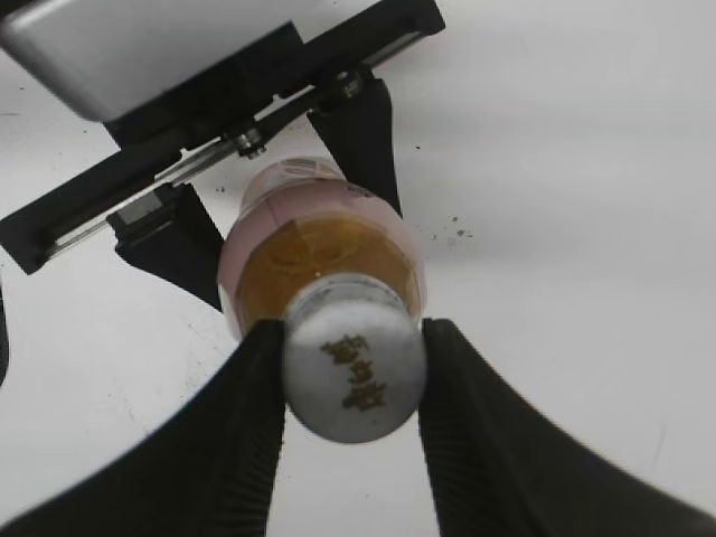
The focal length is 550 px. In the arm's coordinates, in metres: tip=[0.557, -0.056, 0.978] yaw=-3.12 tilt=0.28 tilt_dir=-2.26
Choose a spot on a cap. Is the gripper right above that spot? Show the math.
Cap: pixel (355, 370)
Spot straight below the gripper: (355, 363)
Gap right in the image ≈ -0.005 m
Gap up in the image ≈ 0.008 m
Image right, in the arm's axes = (cos(yaw), sin(yaw)) = (cos(-3.12), sin(-3.12)) = (-1.000, -0.022)
Image up, in the arm's axes = (-sin(yaw), cos(yaw)) = (0.022, -1.000)
Move = gap right · image right + gap up · image up = -0.005 · (-1.000, -0.022) + 0.008 · (0.022, -1.000) = (0.005, -0.008) m
Target = tip + move = (0.557, -0.056) + (0.005, -0.008) = (0.562, -0.064) m
Distance to move = √(0.005² + (-0.008)²) = 0.009 m
Lined up (within 0.02 m)? 0.009 < 0.02, so yes
